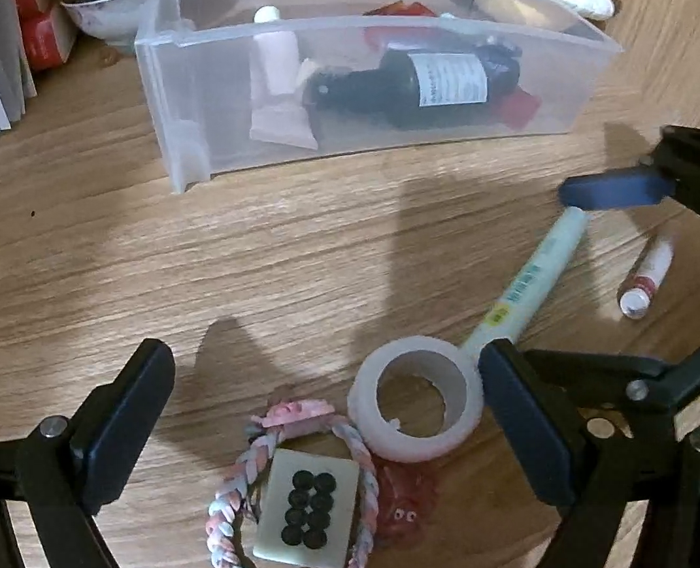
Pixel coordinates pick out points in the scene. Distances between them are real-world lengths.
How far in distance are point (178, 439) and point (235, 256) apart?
75mm

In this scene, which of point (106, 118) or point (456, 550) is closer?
point (456, 550)

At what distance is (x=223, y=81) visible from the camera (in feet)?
0.429

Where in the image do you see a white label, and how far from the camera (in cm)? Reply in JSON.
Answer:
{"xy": [455, 79], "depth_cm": 16.6}

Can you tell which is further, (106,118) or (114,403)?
(106,118)

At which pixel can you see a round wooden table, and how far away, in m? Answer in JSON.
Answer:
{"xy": [32, 269], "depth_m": 0.138}

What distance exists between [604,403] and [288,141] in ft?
0.544

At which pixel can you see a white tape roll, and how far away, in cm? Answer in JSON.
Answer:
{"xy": [417, 406], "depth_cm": 13.4}

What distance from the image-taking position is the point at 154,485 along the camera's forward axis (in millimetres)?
108

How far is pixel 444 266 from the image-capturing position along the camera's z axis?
16.5 centimetres

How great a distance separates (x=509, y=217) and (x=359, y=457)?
0.135 m

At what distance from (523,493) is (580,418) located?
64mm

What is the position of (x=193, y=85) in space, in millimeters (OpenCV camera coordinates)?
(-57, -72, 126)

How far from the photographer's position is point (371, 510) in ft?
0.330

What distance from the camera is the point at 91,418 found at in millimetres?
71

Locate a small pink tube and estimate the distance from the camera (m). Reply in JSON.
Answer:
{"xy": [277, 86], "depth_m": 0.142}

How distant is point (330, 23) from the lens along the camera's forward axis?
123 mm

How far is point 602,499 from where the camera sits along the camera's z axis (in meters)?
0.052

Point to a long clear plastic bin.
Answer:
(365,138)

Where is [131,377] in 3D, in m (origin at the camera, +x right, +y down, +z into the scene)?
(-0.054, 0.025, 0.088)

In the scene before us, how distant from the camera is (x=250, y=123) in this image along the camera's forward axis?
155 millimetres

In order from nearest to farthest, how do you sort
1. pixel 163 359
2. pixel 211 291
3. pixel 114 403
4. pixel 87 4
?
pixel 114 403 < pixel 163 359 < pixel 211 291 < pixel 87 4
